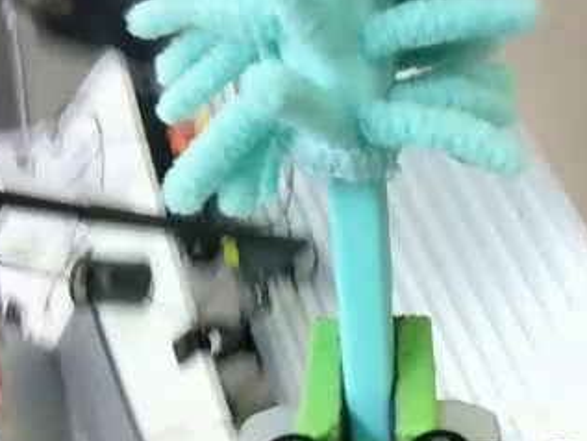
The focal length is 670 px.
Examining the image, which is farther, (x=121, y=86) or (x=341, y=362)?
(x=121, y=86)

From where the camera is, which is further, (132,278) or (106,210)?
(132,278)

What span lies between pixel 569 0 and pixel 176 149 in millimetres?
618

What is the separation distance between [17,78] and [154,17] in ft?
13.689

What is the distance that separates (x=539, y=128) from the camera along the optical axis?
0.536m

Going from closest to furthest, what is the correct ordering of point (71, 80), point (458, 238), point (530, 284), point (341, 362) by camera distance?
1. point (341, 362)
2. point (530, 284)
3. point (458, 238)
4. point (71, 80)

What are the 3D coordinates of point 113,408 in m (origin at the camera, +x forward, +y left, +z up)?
(0.987, 0.280, -0.291)

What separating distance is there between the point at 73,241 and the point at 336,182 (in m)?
1.097

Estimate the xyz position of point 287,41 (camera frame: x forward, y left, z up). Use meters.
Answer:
(0.089, 0.001, 0.024)

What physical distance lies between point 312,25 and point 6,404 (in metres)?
0.999

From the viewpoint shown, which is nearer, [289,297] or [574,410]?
[574,410]

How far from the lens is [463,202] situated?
2.353ft

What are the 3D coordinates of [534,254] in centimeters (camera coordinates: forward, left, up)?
(63.0, -23.6, -3.6)

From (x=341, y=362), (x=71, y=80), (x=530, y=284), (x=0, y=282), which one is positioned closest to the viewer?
(x=341, y=362)

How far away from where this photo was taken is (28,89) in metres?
3.464

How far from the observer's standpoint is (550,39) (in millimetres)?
533

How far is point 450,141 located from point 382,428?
58mm

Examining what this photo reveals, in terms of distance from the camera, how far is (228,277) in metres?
0.974

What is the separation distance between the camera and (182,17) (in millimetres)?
98

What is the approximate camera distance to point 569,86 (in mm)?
518

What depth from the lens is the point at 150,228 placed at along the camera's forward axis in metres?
0.604

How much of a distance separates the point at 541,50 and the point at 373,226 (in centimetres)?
49.5

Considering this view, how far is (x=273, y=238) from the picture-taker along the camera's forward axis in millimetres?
729
